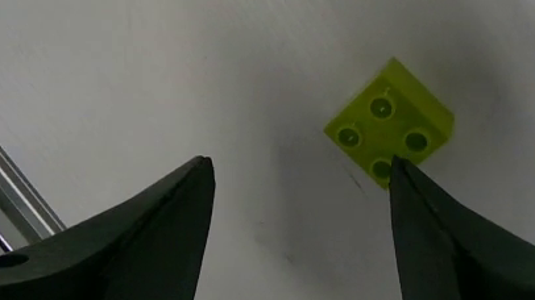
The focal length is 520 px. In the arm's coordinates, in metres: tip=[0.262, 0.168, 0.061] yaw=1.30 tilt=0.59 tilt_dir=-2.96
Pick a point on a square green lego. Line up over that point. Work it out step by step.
Square green lego: at (394, 117)
Spot straight below the gripper: (331, 128)
Offset right in the image: about 0.022 m
Offset up in the image: about 0.007 m
Image right, in the arm's axes = (cos(yaw), sin(yaw)) = (cos(1.30), sin(1.30)) = (0.267, 0.964)
Image up, in the arm's axes = (-sin(yaw), cos(yaw)) = (-0.964, 0.267)
Move = offset right * image right + offset up * image up = 0.022 * (0.267, 0.964) + 0.007 * (-0.964, 0.267) = (-0.001, 0.023) m
Target = tip + move = (0.262, 0.168) + (-0.001, 0.023) = (0.261, 0.191) m
Length of the move = sqrt((-0.001)^2 + 0.023^2) = 0.023 m
Lined up already (within 0.02 m)? 0.023 >= 0.02, so no
